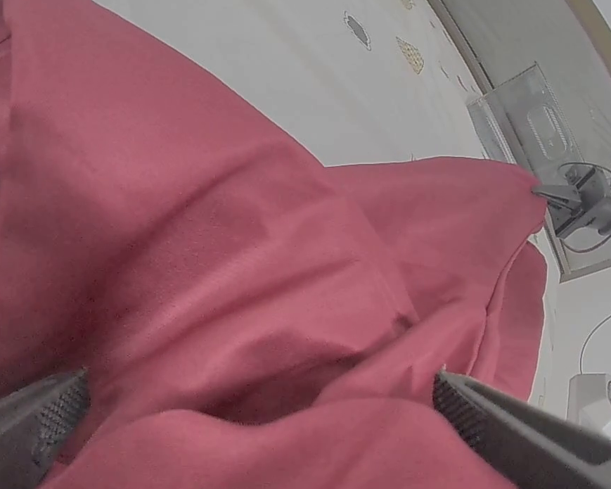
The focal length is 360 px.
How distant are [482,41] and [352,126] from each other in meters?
0.952

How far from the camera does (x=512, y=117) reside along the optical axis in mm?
587

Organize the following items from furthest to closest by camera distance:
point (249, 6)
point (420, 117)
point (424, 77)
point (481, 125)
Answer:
point (481, 125) → point (424, 77) → point (420, 117) → point (249, 6)

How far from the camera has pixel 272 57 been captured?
20.3cm

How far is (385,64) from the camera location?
14.35 inches

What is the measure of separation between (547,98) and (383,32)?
0.338 metres

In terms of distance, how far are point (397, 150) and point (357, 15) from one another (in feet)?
0.632

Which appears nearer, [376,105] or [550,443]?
[550,443]

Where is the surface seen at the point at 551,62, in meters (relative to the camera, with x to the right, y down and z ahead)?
(0.680, -0.463, 0.822)

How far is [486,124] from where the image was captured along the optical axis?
61.7 cm

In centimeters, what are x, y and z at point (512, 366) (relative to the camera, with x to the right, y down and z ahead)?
(17.9, 10.7, 29.2)

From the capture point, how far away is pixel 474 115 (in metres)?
0.621

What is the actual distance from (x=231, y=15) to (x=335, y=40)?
0.129 meters

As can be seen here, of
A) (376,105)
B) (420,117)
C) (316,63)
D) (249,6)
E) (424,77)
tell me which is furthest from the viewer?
(424,77)

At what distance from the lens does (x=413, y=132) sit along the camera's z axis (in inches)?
13.50

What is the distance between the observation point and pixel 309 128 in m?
0.206

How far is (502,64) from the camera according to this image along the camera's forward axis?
89.6 centimetres

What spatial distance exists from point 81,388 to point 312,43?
0.260m

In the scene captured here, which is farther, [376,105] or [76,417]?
[376,105]

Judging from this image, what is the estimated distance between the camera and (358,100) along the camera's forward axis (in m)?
0.271

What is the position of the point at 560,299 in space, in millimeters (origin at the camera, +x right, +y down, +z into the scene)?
(616, 142, 799)

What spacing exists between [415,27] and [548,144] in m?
0.312

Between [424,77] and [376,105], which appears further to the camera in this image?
[424,77]
